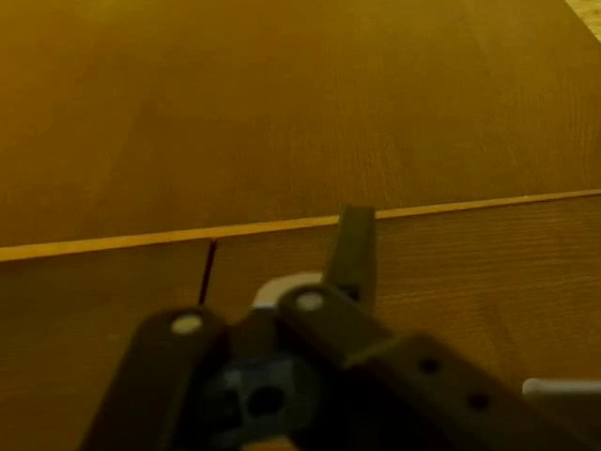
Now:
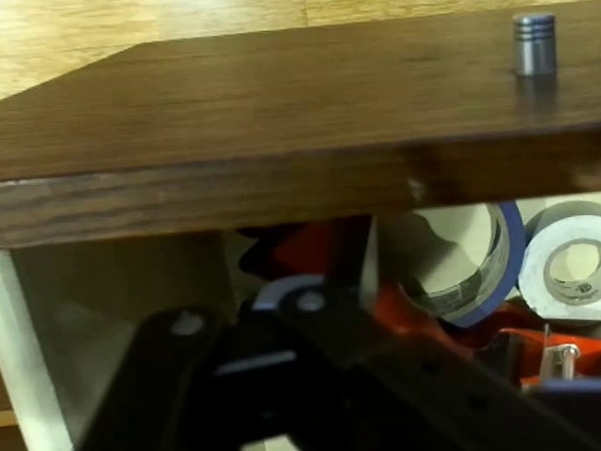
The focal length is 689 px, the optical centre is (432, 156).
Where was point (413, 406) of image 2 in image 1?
on the gripper
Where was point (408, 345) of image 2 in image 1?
on the gripper
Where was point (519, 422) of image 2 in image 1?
on the gripper
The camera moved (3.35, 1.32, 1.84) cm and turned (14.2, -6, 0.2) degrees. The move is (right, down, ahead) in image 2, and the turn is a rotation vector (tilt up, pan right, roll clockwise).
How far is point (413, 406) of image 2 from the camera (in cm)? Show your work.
Match in image 1: it moves with the camera, so can't triangulate
Estimated depth ≈ 8.5 cm
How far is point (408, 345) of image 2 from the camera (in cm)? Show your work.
Match in image 1: it moves with the camera, so can't triangulate
Estimated depth ≈ 9.8 cm
